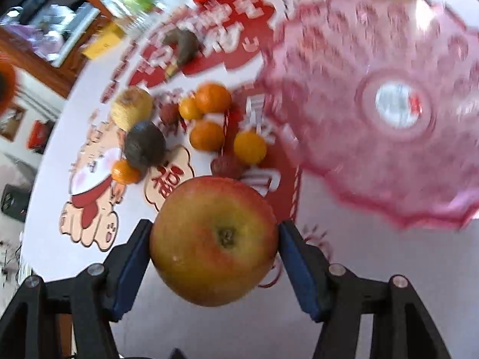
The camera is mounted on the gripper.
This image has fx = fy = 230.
- Which of these is tinier in real life, the small orange fruit at <207, 136> or the red apple?
= small orange fruit
- in the photo, does the red apple have to go down or up to get to the small orange fruit at <207, 136>?
= up
- Would a robot that picked up the small orange fruit at <207, 136> and carried it to the red apple need to move it farther from the camera or closer to the camera?
= closer
